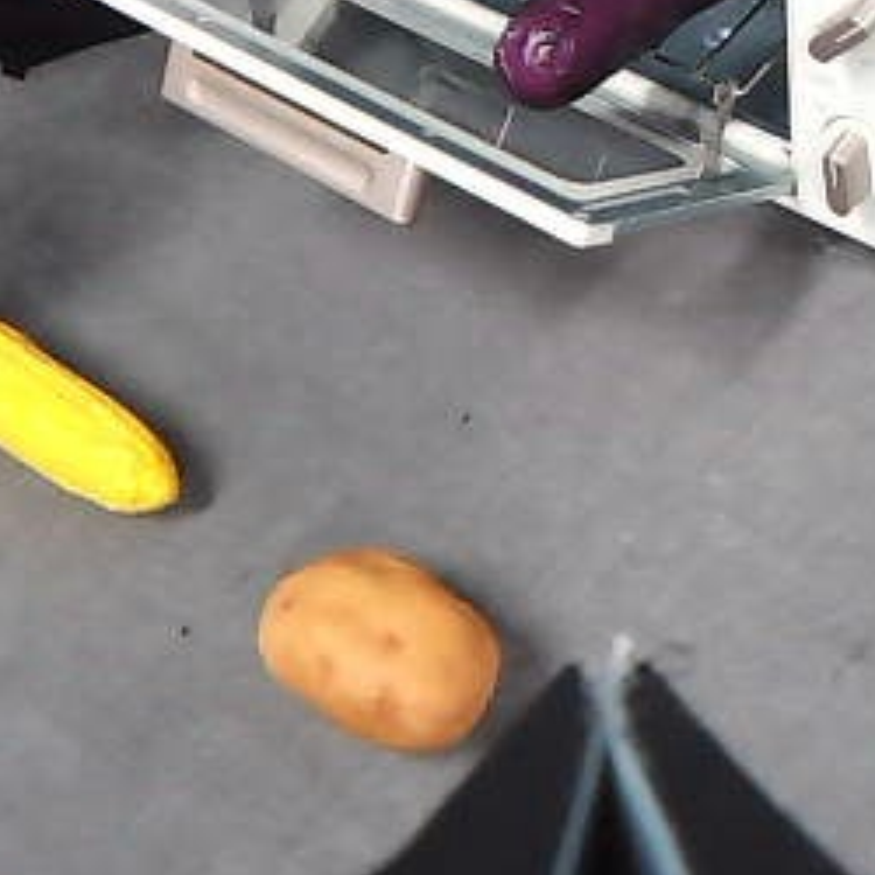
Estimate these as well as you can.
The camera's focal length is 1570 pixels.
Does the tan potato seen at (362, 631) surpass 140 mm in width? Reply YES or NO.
NO
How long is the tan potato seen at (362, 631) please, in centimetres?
Somewhere around 9 cm.
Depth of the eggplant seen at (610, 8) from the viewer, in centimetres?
I'd estimate 58 cm.
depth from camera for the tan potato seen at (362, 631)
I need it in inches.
21 in, roughly.
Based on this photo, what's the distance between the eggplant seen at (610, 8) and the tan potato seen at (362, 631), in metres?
roughly 0.24 m
